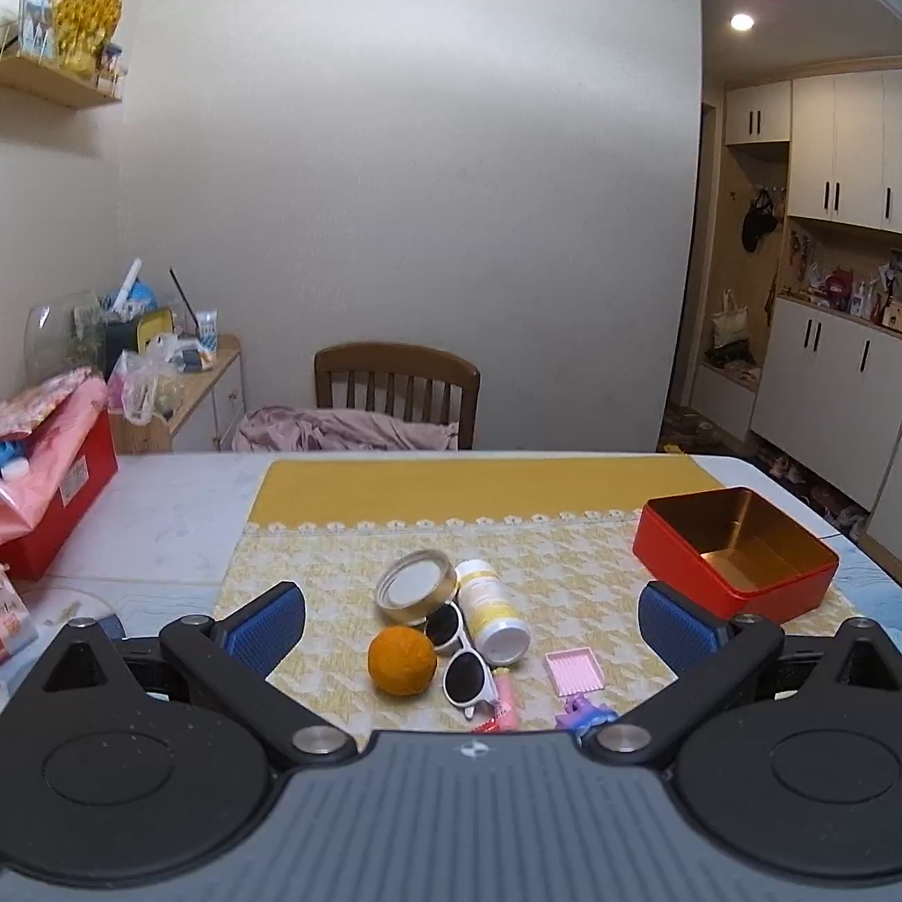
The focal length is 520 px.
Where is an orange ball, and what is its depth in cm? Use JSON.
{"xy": [402, 662], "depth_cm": 35.9}
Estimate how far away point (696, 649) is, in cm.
10.0
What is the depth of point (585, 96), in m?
1.135
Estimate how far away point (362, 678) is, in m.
0.389
